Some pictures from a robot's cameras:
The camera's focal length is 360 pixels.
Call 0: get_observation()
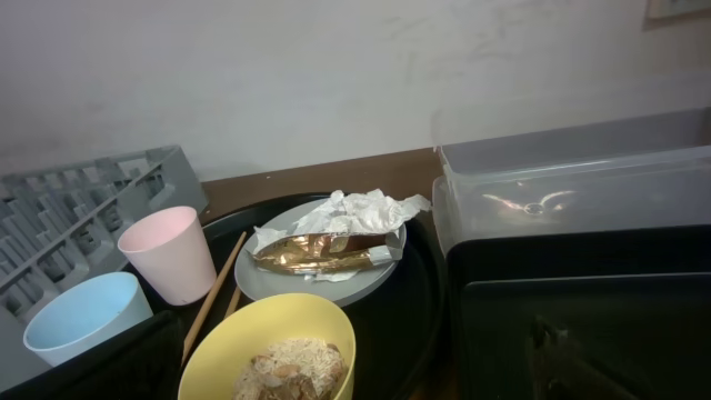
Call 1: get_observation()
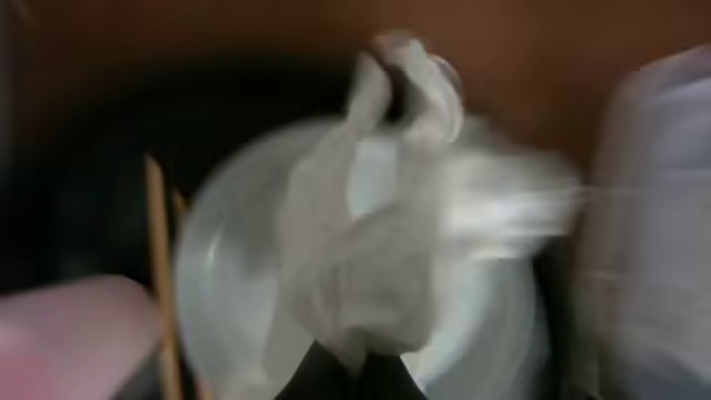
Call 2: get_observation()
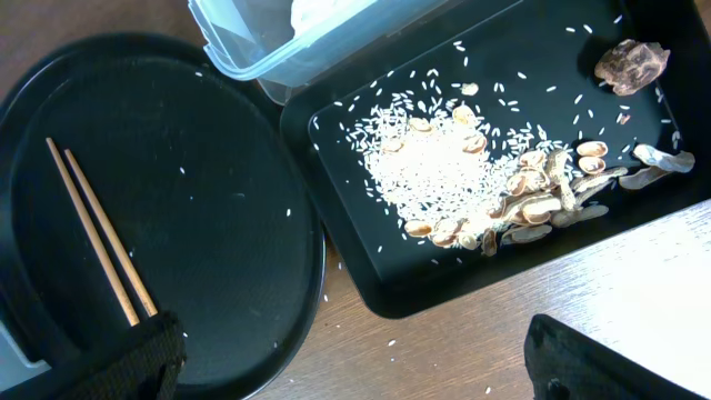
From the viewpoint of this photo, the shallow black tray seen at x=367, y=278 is 11.9 inches away.
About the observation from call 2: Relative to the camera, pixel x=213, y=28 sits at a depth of 8.3 inches.
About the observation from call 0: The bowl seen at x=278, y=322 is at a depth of 11.5 inches.
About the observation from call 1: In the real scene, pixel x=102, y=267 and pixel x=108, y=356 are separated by 2.7 inches, point to point.
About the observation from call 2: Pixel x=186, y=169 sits 13.2 inches from the camera.
